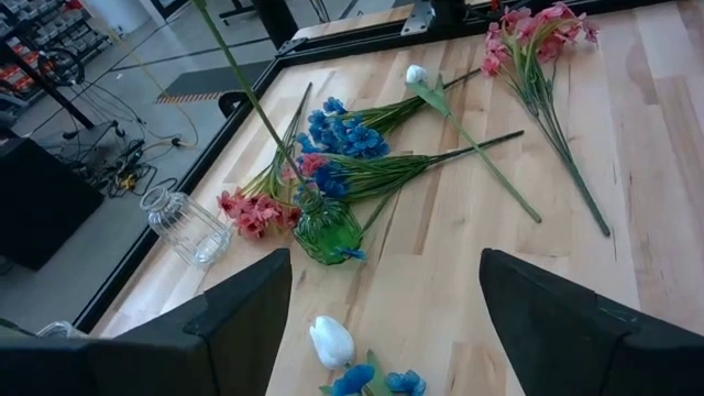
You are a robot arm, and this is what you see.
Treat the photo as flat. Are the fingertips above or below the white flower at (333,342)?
above

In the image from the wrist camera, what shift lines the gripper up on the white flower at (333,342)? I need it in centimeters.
left 3 cm, down 16 cm

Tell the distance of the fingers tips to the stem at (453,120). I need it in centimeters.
40 cm

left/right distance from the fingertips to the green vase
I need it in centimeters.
left 4 cm

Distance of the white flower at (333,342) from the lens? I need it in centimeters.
30 cm

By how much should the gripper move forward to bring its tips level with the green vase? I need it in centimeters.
25 cm

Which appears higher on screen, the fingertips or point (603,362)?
the fingertips

